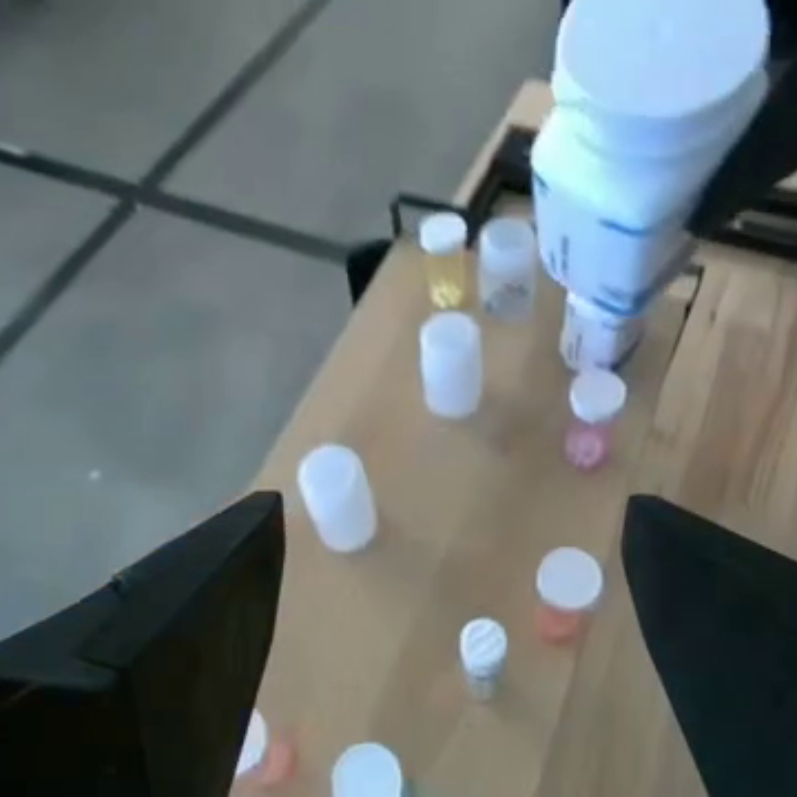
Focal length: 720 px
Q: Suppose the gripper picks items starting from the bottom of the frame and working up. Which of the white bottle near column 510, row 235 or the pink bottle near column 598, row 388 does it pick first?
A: The pink bottle
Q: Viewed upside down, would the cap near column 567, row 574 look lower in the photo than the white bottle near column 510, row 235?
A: No
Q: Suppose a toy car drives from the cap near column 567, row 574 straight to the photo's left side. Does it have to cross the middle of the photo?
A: Yes
